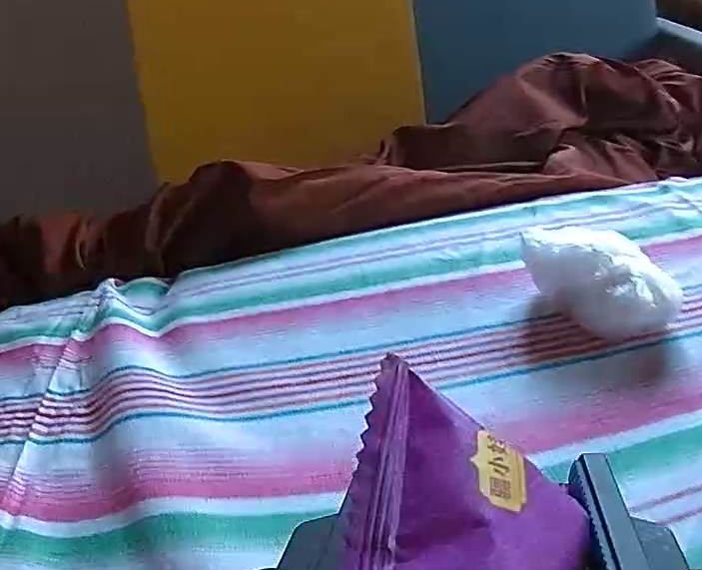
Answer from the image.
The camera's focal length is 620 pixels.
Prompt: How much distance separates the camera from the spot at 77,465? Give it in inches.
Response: 8.7 in.

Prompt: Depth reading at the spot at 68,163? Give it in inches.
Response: 31.9 in.

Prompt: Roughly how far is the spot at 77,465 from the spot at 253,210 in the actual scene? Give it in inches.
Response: 6.9 in.

